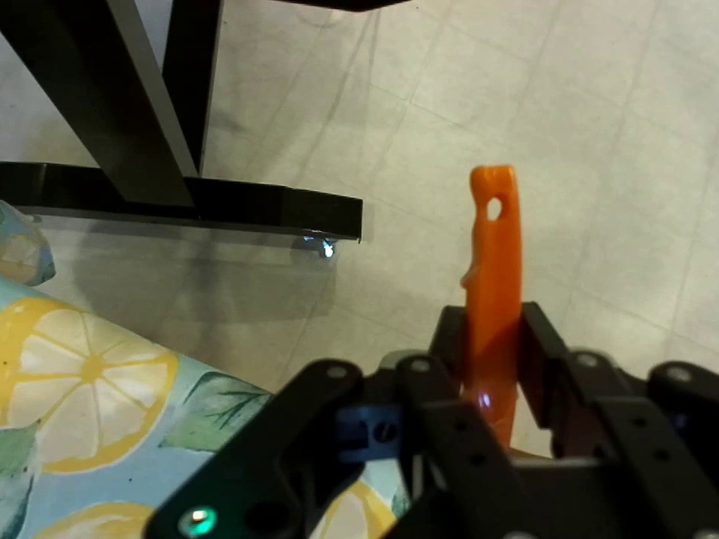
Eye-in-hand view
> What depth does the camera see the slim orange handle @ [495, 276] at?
155 mm
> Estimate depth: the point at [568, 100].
1220 mm
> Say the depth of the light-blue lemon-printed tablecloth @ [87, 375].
224 mm
